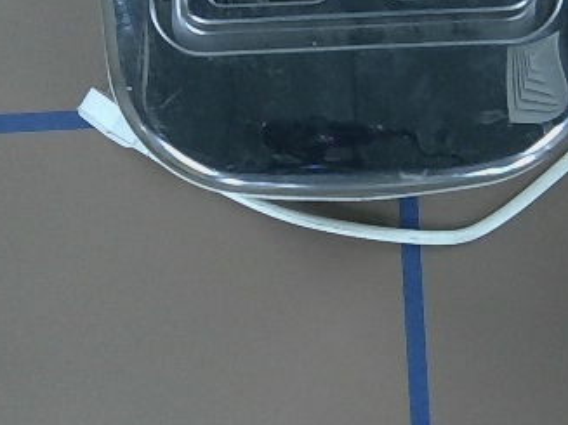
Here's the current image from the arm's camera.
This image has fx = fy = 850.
Give me the depth of the point at <103, 403>. Use cm.
=> 43.4 centimeters.
Compute the depth of the point at <270, 219> in camera coordinates. Use cm.
=> 43.0 centimeters.
What distance is the point at <383, 333> from the camera at? Use cm.
=> 42.6 centimeters.
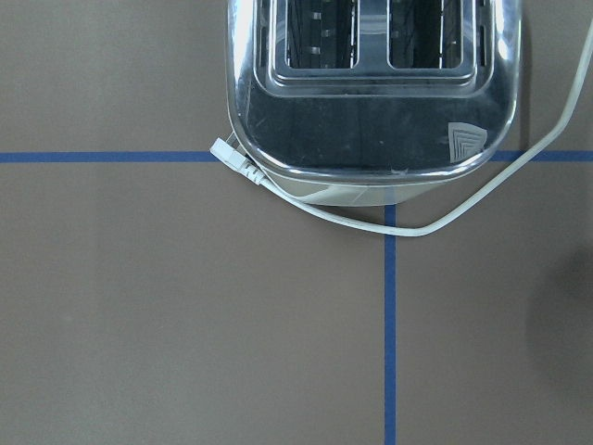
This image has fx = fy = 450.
Give me the depth of the point at <575, 184>. Use cm.
=> 40.7 centimeters.
Compute the depth of the point at <180, 190> in camera coordinates. Use cm.
=> 41.4 centimeters.
What distance is the point at <158, 292> from the camera at? Use cm.
=> 40.9 centimeters.
